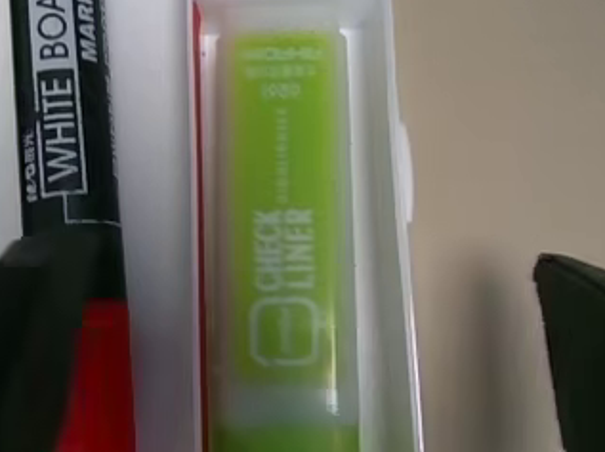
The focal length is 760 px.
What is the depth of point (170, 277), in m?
0.143
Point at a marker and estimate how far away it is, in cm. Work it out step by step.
Location: (60, 41)
Edges: (20, 172), (115, 165)
Apparent size = sqrt((115 - 20)**2 + (172 - 165)**2) = 95 px
Real size ~ 1.7 cm
Distance from the camera = focal length * real size / apparent size = 760 * 1.7 / 95 = 13.6 cm
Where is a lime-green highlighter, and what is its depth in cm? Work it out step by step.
Location: (285, 426)
Edges: (220, 297), (351, 293)
Apparent size = sqrt((351 - 220)**2 + (297 - 293)**2) = 131 px
Real size ~ 2.3 cm
Distance from the camera = focal length * real size / apparent size = 760 * 2.3 / 131 = 13.3 cm
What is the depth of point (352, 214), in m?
0.140
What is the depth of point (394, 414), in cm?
13.8
